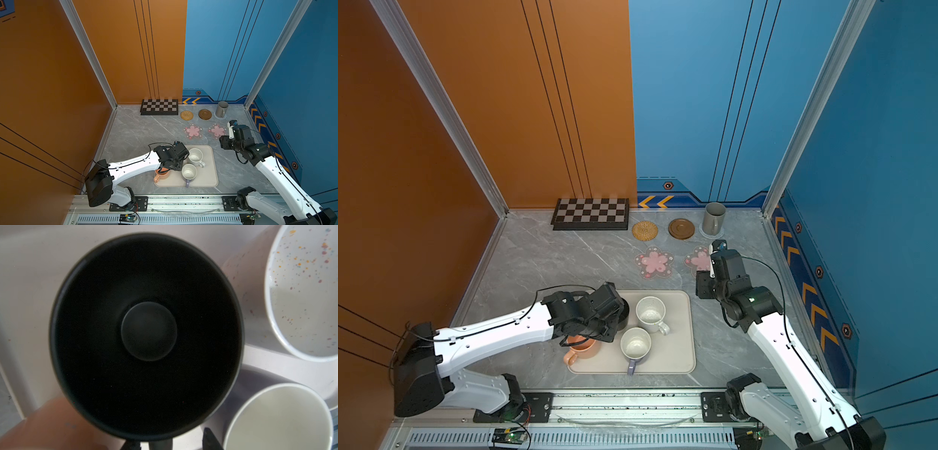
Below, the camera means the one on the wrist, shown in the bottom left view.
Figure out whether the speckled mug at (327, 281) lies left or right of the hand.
Right.
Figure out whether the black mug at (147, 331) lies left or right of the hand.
Left.
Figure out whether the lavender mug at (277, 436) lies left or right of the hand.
Right.
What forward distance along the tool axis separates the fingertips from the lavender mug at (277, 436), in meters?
0.038 meters.
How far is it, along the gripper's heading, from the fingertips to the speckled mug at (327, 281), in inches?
2.8 inches.
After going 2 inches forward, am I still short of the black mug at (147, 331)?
Yes.
